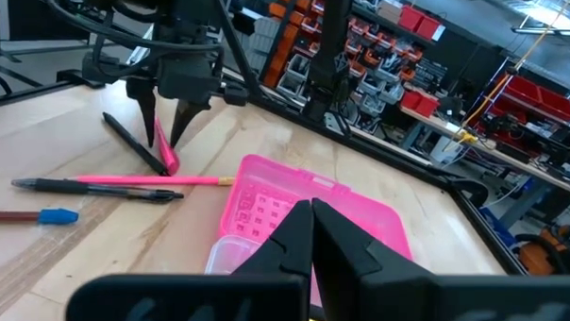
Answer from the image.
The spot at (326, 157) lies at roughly 0.586 m from the camera.
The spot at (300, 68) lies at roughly 2.326 m from the camera.
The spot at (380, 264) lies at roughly 0.062 m from the camera.
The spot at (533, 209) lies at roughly 3.318 m from the camera.
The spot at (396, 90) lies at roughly 2.012 m from the camera.
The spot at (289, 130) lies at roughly 0.620 m from the camera.
